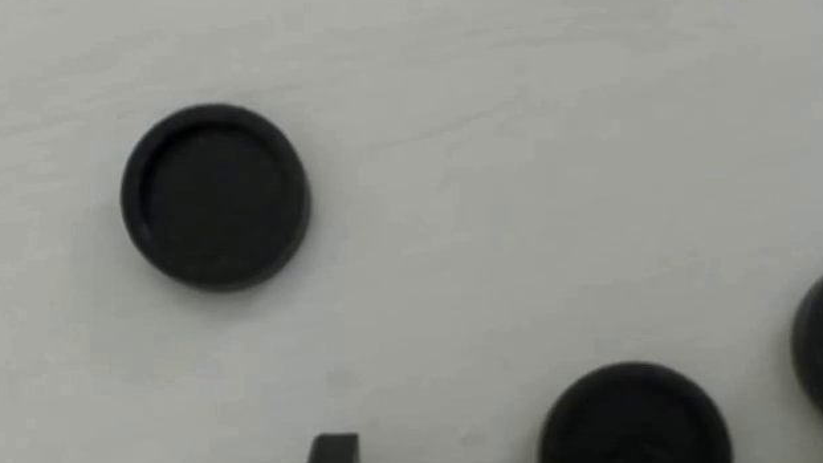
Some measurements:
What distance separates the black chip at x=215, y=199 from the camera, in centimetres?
Around 16 cm.
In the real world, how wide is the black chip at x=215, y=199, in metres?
0.03 m or so.
